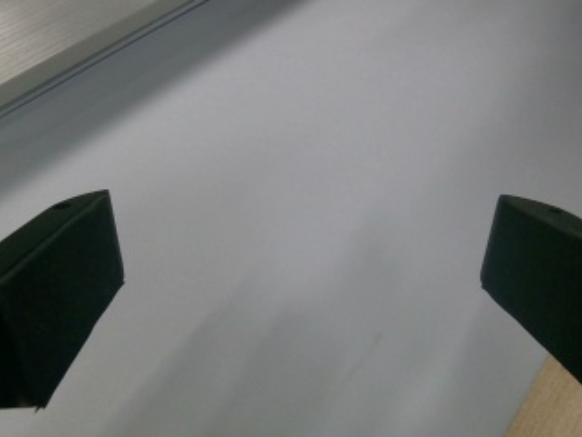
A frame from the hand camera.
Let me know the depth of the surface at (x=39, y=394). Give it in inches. 2.6
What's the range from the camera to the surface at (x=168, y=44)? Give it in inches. 8.6
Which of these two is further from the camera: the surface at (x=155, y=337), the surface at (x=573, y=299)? surface at (x=155, y=337)
